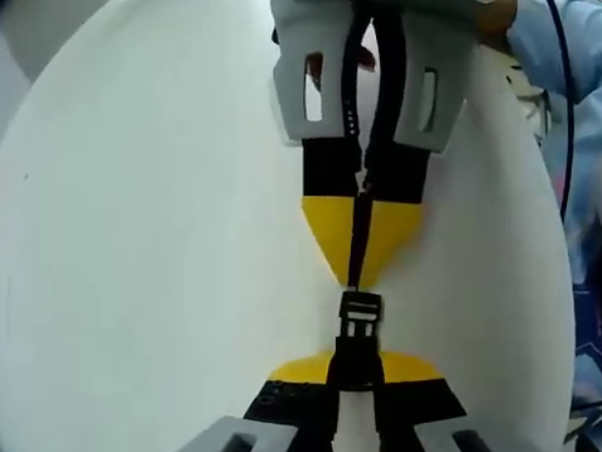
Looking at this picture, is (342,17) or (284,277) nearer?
(342,17)

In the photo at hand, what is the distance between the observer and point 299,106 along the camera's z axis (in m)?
0.10

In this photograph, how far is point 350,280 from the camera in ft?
0.44

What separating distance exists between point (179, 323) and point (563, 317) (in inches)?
10.10

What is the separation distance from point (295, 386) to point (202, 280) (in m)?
0.09

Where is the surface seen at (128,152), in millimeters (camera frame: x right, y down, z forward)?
(-155, -63, 194)

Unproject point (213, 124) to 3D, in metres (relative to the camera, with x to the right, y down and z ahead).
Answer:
(-0.069, -0.077, 0.189)

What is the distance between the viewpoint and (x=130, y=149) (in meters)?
0.20

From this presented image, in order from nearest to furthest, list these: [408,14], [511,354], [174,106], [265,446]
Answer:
[265,446], [408,14], [511,354], [174,106]

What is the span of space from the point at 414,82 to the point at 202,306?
0.507 feet

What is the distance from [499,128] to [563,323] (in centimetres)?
16.4

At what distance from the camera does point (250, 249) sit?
15.3 cm

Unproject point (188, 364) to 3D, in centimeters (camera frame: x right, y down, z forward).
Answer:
(-7.0, 8.0, 13.5)

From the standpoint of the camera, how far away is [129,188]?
0.18m

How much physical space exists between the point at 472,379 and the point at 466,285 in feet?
0.19

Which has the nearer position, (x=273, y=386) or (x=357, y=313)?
(x=273, y=386)

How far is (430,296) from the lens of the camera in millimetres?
132

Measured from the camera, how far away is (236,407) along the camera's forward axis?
124mm

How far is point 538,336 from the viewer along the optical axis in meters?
0.11

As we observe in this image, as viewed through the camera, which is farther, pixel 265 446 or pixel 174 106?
pixel 174 106

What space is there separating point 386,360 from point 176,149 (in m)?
0.20

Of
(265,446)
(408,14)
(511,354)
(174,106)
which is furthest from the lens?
(174,106)

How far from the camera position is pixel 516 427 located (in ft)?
0.30
